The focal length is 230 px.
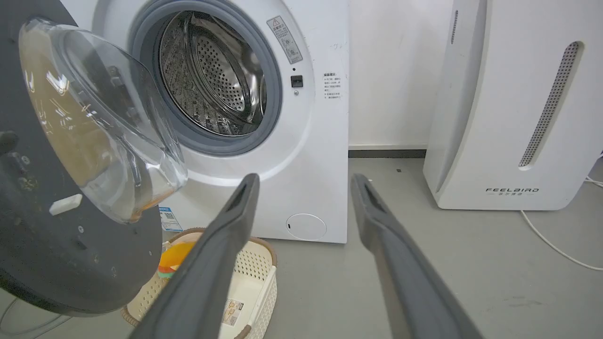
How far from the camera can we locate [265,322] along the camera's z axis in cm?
48.7

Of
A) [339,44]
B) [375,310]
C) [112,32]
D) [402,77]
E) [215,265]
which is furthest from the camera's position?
[402,77]

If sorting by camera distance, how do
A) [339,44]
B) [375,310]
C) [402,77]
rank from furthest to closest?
[402,77]
[375,310]
[339,44]

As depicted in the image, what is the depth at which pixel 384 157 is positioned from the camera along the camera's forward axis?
1074 mm

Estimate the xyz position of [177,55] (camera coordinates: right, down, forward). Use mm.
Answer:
(-394, -360, 733)

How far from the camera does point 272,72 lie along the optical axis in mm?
448

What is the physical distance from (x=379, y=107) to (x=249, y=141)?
61.1cm

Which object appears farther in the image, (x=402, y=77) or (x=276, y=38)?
(x=402, y=77)

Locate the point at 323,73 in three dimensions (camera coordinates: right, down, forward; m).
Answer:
(0.042, -0.170, 0.416)

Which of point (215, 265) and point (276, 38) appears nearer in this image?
point (215, 265)

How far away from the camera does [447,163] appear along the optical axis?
69.9 centimetres

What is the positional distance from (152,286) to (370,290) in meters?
0.522

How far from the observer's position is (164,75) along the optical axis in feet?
1.886

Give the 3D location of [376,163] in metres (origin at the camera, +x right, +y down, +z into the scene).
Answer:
(0.344, -0.019, 1.051)

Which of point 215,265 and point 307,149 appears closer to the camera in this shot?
point 215,265

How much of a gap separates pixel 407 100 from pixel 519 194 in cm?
47.7

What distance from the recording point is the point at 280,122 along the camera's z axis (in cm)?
50.7

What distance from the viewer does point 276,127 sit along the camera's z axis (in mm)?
516

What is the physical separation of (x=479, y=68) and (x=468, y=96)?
0.247 feet

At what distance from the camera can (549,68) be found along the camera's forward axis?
1.547 ft

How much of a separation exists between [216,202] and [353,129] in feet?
2.093

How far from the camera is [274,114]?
0.497 m

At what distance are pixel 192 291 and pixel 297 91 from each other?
44.0 centimetres
